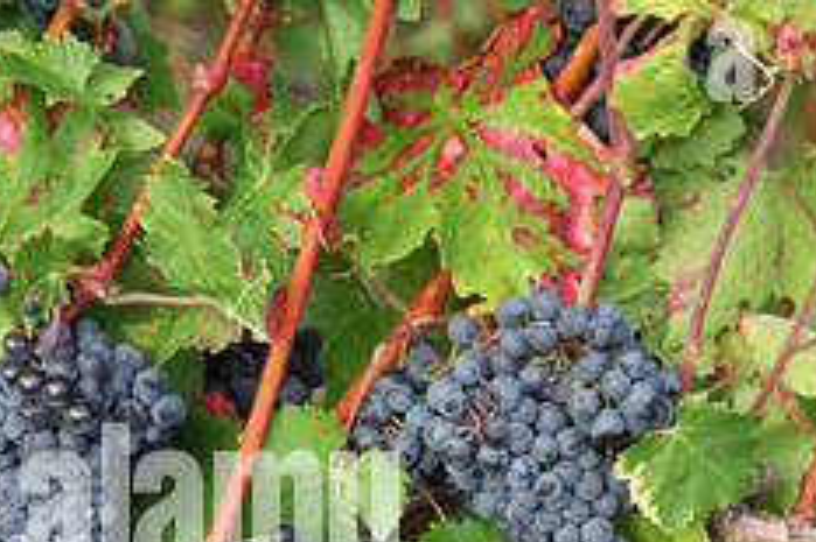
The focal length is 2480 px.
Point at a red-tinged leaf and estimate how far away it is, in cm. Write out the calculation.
Position in the image: (478, 169)
Edges: (485, 295), (492, 36)
Size in the image = sqrt((492 - 485)^2 + (295 - 36)^2) = 259 px
Physical size ≈ 9.7 cm
Distance from the camera = focal length * physical size / size in the image = 2480 * 9.7 / 259 = 92.9 cm
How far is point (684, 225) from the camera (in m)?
0.954
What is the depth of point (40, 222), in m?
0.907
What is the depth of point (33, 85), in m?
0.901
